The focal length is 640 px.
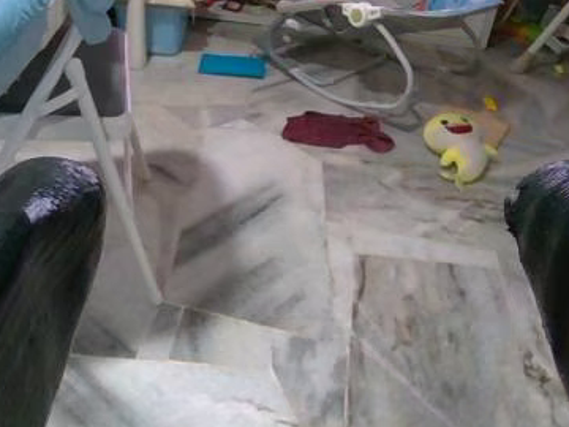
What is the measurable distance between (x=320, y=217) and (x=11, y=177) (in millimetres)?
1369

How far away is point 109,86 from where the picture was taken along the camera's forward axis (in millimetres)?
1015

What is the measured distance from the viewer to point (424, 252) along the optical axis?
1396 millimetres

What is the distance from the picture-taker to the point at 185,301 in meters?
1.21

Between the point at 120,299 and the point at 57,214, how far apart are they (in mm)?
1158

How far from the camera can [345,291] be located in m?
1.27

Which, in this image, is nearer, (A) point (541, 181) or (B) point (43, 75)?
(A) point (541, 181)

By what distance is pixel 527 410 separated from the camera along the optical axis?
1.10 metres

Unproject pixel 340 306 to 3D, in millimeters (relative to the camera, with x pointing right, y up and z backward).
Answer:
(105, -172, -1242)

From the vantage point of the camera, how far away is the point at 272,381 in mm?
1090

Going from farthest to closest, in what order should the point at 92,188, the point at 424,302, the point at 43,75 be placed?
the point at 424,302, the point at 43,75, the point at 92,188

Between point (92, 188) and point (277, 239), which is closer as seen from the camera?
point (92, 188)

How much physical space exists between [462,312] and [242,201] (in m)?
0.53

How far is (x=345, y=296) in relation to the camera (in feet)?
4.16

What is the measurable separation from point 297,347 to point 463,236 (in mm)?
515

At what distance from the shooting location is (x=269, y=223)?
1419 millimetres

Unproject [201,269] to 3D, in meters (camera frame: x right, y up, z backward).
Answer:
(-0.165, -0.109, -1.280)

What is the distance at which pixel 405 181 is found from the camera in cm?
160.5

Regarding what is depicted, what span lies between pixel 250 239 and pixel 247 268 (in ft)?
0.29

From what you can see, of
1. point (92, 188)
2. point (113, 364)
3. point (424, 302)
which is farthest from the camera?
point (424, 302)

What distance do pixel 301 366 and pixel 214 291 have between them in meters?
0.23

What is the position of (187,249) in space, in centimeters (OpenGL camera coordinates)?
(-20.0, -7.1, -132.7)

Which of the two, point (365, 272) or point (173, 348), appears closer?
point (173, 348)
